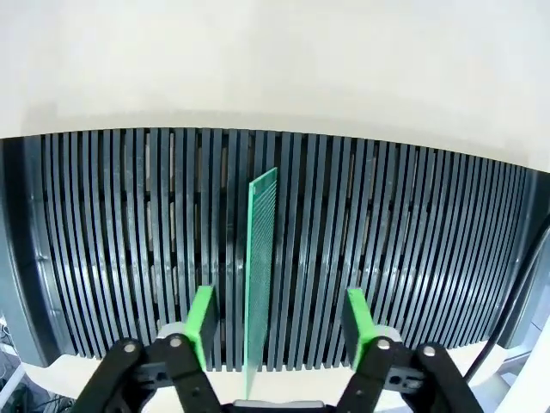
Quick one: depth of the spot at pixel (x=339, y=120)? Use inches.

About 7.9 in

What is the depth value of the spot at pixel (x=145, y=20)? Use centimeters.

About 16.8 cm

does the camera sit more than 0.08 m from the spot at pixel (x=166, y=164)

Yes

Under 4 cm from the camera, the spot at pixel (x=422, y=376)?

No

